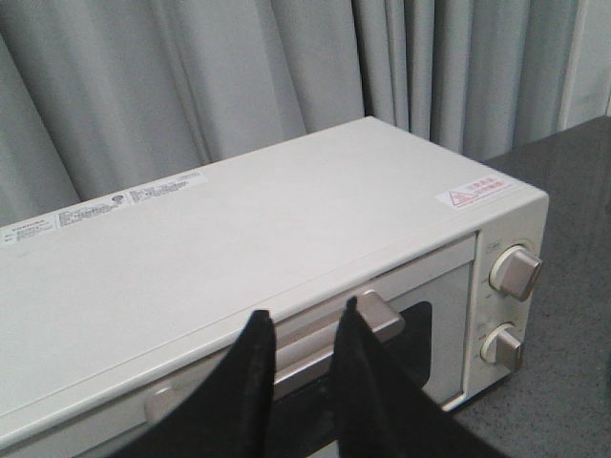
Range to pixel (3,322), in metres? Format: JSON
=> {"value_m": 0.250}
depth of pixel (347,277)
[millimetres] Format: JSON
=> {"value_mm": 256}
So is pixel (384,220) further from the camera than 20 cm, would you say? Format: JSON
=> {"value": true}
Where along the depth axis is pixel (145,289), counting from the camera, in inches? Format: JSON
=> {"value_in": 10.3}
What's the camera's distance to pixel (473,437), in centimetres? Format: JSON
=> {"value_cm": 6.6}
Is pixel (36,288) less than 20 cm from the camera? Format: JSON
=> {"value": false}
